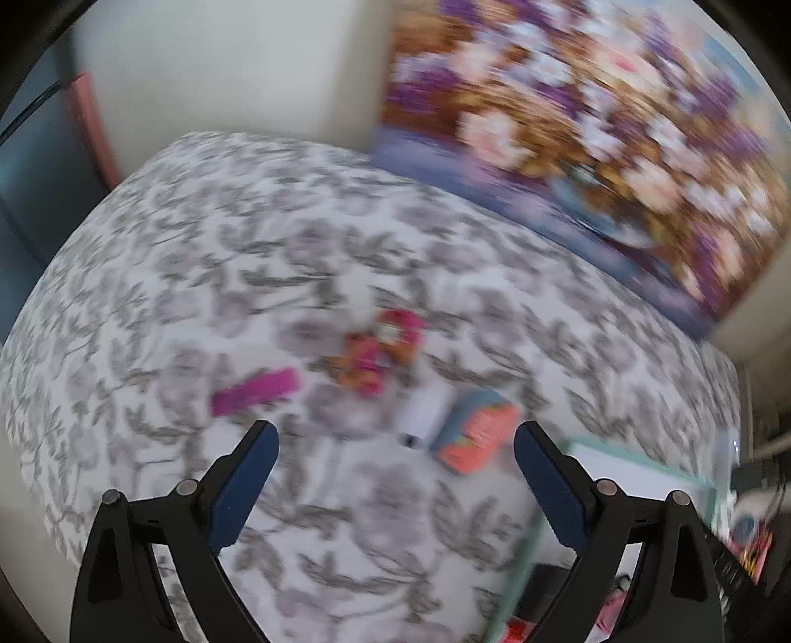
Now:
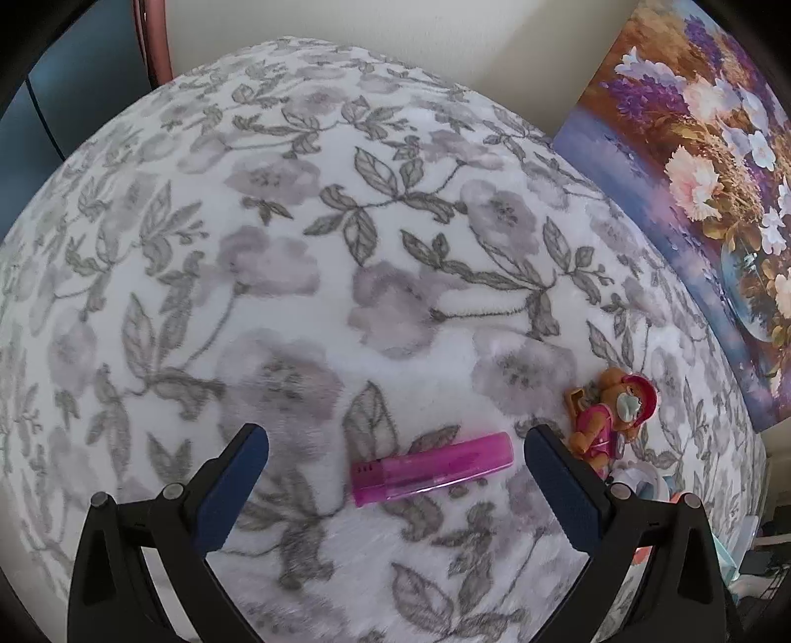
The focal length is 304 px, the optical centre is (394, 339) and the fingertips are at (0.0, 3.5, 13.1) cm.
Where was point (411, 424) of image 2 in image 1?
[241, 371]
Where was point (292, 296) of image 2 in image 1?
[185, 319]
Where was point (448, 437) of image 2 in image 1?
[258, 374]
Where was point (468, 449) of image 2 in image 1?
[268, 379]
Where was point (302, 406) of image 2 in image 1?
[190, 371]
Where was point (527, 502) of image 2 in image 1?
[322, 413]
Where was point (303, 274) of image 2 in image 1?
[192, 307]
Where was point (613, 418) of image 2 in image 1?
[376, 344]
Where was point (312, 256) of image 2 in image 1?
[195, 297]
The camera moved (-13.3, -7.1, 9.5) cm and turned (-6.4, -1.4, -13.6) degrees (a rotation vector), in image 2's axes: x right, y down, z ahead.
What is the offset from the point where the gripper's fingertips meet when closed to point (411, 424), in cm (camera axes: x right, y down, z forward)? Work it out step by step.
In image 1: (241, 371)
Lens distortion: too large to triangulate
Estimated depth ≈ 14.4 cm
Right of the camera = (x − centre x) × depth / focal length = (411 − 394) × 14.4 / 304 = 0.8 cm
Down from the camera = (y − centre y) × depth / focal length = (424 − 339) × 14.4 / 304 = 4.0 cm
From the fingertips = (right, down, depth) − fingertips = (0.8, 4.0, 14.4) − (0.0, 3.5, 13.1) = (0.8, 0.5, 1.3) cm
Would the fingertips close on that exact spot? maybe
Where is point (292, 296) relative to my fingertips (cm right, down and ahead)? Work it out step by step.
In image 1: (185, 319)
Lens distortion: too large to triangulate
Estimated depth ≈ 15.5 cm
Right of the camera ≈ -5.4 cm
Down from the camera ≈ -2.3 cm
From the fingertips = (right, down, depth) − fingertips = (-5.4, -2.3, 15.5) − (0.0, 3.5, 13.1) = (-5.4, -5.8, 2.4) cm
Would the fingertips close on that exact spot? no
